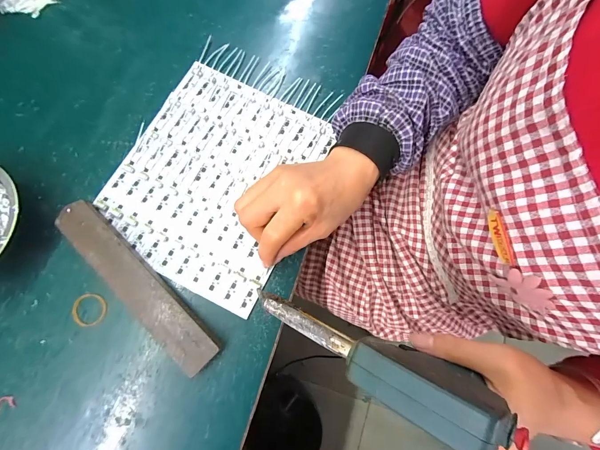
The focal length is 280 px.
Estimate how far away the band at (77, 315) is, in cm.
26.8
